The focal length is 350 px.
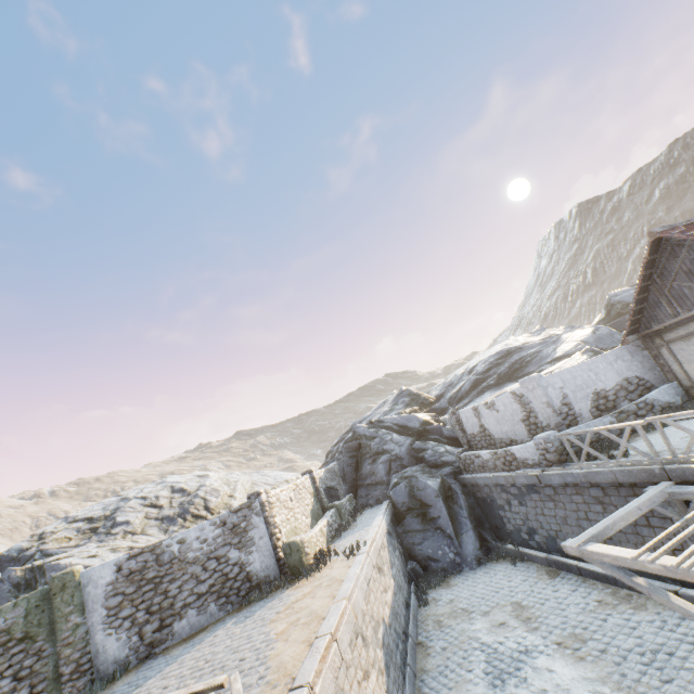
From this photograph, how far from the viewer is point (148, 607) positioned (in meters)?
10.8

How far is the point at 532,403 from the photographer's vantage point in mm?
13516

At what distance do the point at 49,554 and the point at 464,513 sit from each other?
62.9 feet

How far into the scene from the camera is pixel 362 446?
22391 millimetres

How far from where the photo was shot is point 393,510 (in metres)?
18.3

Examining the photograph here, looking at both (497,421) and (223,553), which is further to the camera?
(497,421)

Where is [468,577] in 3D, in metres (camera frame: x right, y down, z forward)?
(5.11, 9.65, 14.54)

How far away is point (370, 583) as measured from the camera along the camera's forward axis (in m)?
10.3

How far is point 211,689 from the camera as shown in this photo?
441 cm

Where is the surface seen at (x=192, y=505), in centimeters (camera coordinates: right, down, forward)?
(-840, 863, 1886)

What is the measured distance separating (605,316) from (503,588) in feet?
93.1

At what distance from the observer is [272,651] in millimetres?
7488

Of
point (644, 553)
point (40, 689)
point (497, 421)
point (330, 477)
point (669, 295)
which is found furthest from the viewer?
point (330, 477)

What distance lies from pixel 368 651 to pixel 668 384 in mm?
13931

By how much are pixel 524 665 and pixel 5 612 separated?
1410cm

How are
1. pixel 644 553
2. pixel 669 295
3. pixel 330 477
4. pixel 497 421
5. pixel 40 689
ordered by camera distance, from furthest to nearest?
pixel 330 477 → pixel 497 421 → pixel 669 295 → pixel 40 689 → pixel 644 553

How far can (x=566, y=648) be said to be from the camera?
8.82 meters

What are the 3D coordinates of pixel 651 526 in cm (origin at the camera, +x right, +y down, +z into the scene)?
(809, 478, 923)

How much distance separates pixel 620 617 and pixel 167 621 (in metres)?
12.9

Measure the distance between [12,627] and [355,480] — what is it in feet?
52.0

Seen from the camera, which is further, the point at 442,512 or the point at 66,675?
the point at 442,512

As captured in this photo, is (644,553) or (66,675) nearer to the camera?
(644,553)

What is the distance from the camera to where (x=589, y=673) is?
788cm
